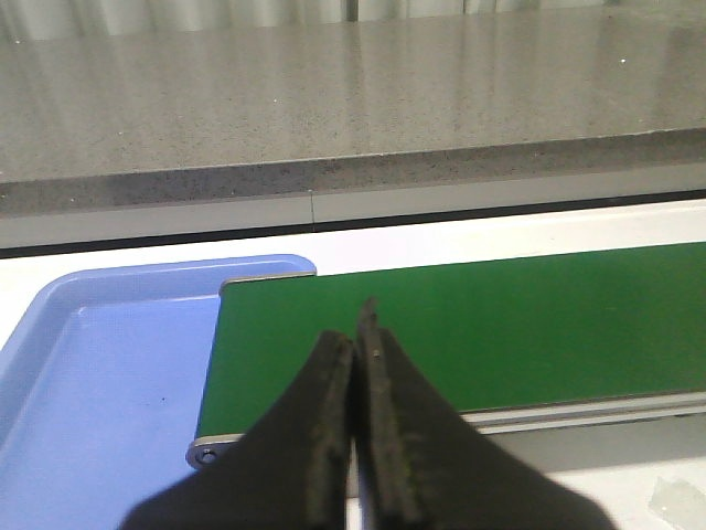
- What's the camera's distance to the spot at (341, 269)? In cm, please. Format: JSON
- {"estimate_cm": 57.0}
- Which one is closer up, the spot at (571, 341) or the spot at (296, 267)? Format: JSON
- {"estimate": "spot at (571, 341)"}
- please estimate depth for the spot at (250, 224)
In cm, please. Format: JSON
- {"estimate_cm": 62.6}
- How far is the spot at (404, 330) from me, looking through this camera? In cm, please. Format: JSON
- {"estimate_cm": 39.3}
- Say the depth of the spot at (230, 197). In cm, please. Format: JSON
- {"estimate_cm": 59.7}
